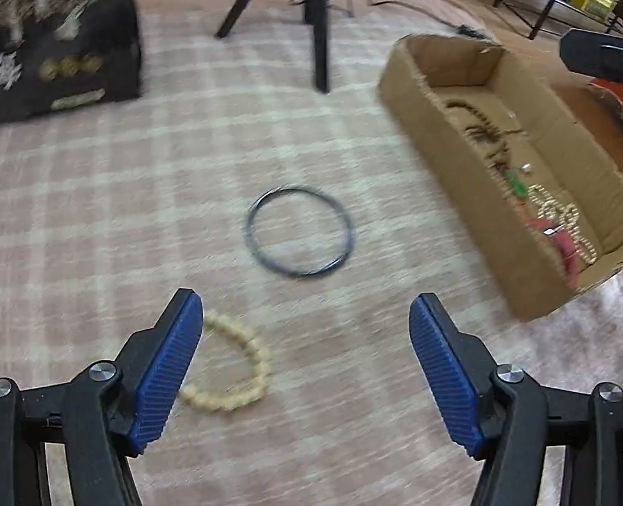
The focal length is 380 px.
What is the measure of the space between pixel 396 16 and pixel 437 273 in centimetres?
39.3

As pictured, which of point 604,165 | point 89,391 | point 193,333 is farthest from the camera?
point 604,165

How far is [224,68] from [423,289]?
0.858 ft

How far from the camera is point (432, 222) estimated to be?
0.902ft

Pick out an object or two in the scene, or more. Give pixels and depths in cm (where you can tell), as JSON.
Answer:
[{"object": "black printed bag", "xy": [19, 28], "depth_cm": 18.3}, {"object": "dark metal bangle", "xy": [299, 235]}, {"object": "cream bead bracelet", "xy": [234, 374]}]

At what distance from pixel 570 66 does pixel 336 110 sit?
0.22 m

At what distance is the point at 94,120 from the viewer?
258 millimetres

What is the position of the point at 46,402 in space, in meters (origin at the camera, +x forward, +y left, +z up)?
(0.067, 0.060, -0.038)

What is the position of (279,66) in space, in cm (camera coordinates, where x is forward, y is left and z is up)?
(33.4, 3.0, 18.0)

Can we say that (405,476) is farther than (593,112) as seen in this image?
No

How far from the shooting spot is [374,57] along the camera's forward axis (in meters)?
0.38

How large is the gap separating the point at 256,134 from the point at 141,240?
12.4 centimetres

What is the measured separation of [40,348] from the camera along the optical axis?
0.574ft

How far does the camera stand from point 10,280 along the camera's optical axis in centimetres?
18.6

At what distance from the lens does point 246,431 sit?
18.5cm

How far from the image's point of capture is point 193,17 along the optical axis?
1.158 feet

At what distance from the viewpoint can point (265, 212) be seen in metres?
0.25

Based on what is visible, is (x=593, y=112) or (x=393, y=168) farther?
(x=593, y=112)
